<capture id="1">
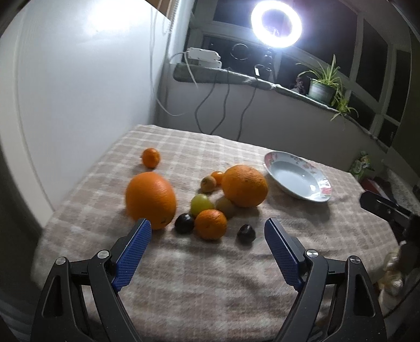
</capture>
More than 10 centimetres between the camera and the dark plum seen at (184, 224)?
yes
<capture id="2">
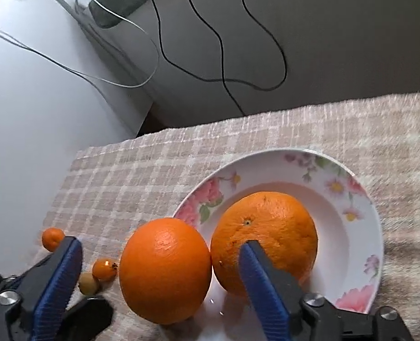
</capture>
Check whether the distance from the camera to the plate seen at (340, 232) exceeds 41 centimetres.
no
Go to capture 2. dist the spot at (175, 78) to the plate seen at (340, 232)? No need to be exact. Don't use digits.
fifty-six centimetres
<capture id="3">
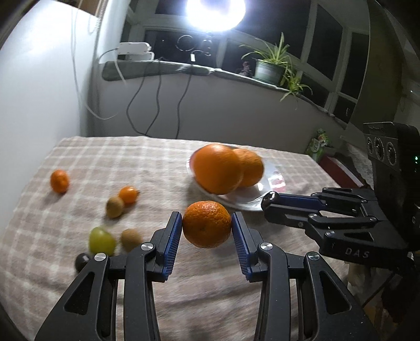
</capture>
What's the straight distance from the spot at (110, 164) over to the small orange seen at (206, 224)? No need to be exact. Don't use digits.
twenty-four centimetres
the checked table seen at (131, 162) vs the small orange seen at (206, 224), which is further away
the checked table
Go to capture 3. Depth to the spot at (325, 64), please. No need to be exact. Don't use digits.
one hundred twenty centimetres
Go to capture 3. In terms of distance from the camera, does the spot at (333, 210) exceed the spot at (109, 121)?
no
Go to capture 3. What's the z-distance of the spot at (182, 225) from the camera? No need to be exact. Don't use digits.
twelve centimetres
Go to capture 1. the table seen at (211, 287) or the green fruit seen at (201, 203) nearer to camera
the table
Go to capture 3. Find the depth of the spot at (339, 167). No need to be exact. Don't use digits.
seventy centimetres
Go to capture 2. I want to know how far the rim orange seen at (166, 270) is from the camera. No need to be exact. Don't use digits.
sixteen centimetres
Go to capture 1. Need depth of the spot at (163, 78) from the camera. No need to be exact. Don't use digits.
sixty-one centimetres
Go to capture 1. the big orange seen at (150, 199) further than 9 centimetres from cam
yes
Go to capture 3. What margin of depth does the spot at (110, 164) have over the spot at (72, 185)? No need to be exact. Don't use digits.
six centimetres
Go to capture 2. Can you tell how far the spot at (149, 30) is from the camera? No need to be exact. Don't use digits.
fifty-three centimetres
